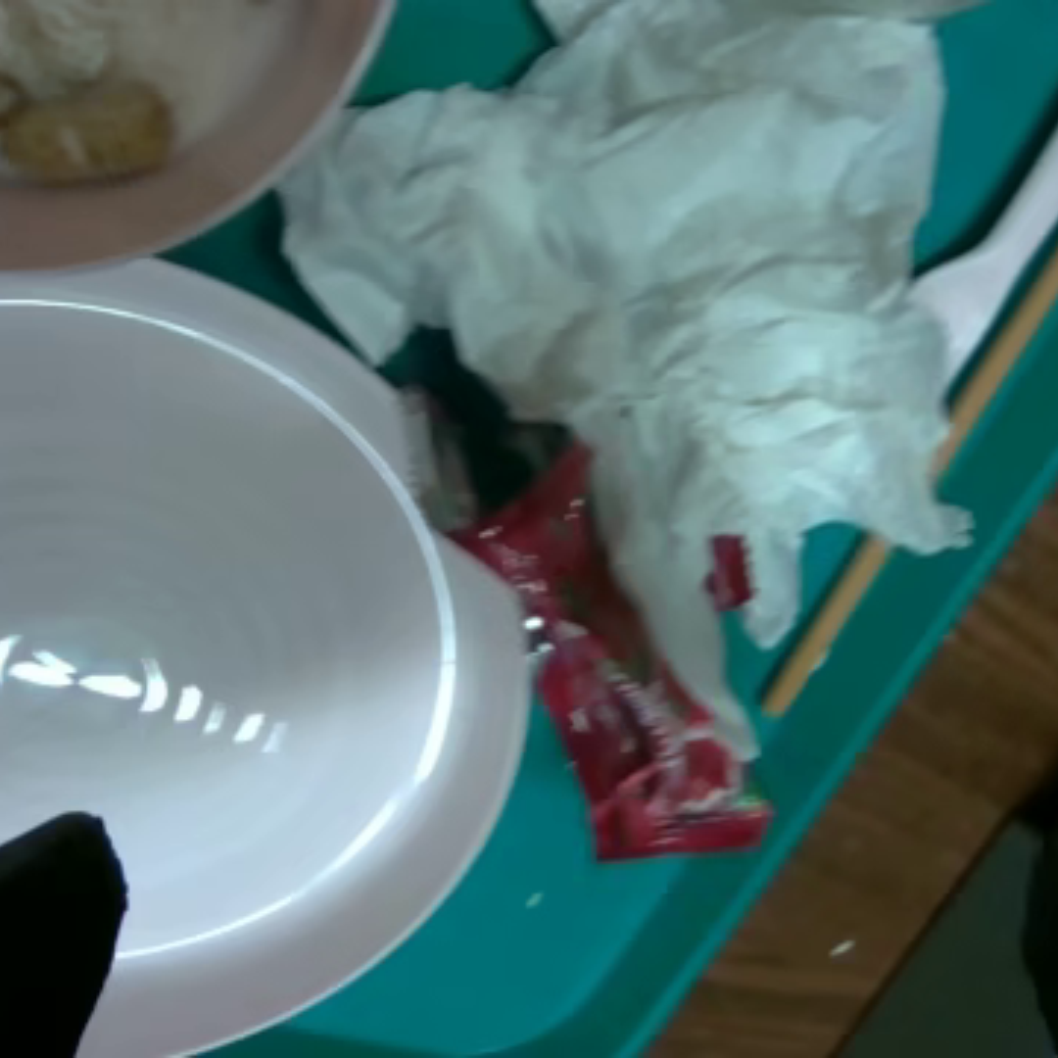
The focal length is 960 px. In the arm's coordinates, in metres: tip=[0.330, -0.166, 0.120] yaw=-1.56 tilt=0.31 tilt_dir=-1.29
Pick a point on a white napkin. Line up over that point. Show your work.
White napkin: at (642, 218)
Going straight down, the gripper lands at: (405, 491)
Error right in the image ≈ 0.040 m
Error up in the image ≈ 0.056 m
Image right, in the arm's axes = (cos(yaw), sin(yaw)) = (cos(-1.56), sin(-1.56)) = (0.011, -1.000)
Image up, in the arm's axes = (-sin(yaw), cos(yaw)) = (1.000, 0.011)
Move = error right × image right + error up × image up = 0.040 × (0.011, -1.000) + 0.056 × (1.000, 0.011) = (0.056, -0.039) m
New position = tip + move = (0.330, -0.166) + (0.056, -0.039) = (0.386, -0.205) m
Length of the move = √(0.056² + (-0.039)²) = 0.068 m
Lined up already (within 0.02 m)? 0.068 ≥ 0.02, so no
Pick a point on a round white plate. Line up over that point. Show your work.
Round white plate: at (48, 577)
Going straight down, the gripper lands at: (405, 491)
Error right in the image ≈ -0.073 m
Error up in the image ≈ -0.014 m
Image right, in the arm's axes = (cos(yaw), sin(yaw)) = (cos(-1.56), sin(-1.56)) = (0.011, -1.000)
Image up, in the arm's axes = (-sin(yaw), cos(yaw)) = (1.000, 0.011)
Move = error right × image right + error up × image up = -0.073 × (0.011, -1.000) + (-0.014) × (1.000, 0.011) = (-0.015, 0.073) m
New position = tip + move = (0.330, -0.166) + (-0.015, 0.073) = (0.315, -0.093) m
Length of the move = √((-0.015)² + 0.073²) = 0.075 m
Lined up already (within 0.02 m)? 0.075 ≥ 0.02, so no
